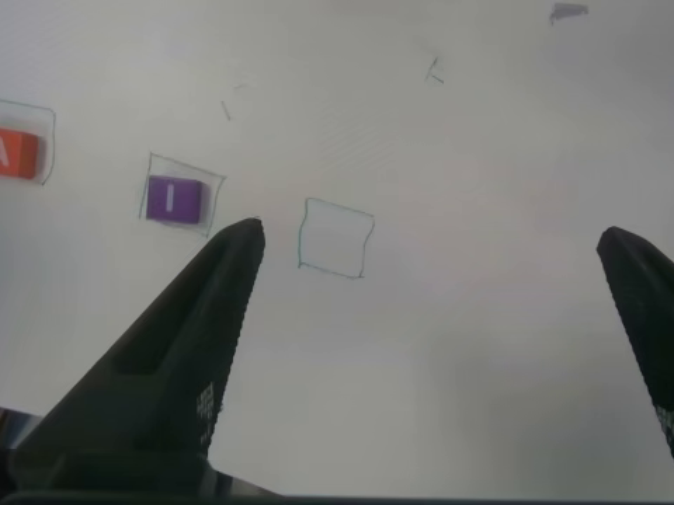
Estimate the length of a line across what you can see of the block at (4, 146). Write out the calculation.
Actual size ~ 2.9 cm
Edge pixels: (0, 174), (7, 129)
Apparent size = sqrt((7 - 0)**2 + (174 - 129)**2) = 46 px
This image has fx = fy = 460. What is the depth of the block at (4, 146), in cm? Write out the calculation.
Distance from the camera = focal length * actual size / apparent size = 460 * 2.9 / 46 = 29.0 cm
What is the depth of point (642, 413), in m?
0.36
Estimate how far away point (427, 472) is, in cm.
34.9
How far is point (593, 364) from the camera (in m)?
0.35
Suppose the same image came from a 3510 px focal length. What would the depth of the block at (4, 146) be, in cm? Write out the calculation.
Distance from the camera = focal length * actual size / apparent size = 3510 * 2.9 / 46 = 221.3 cm
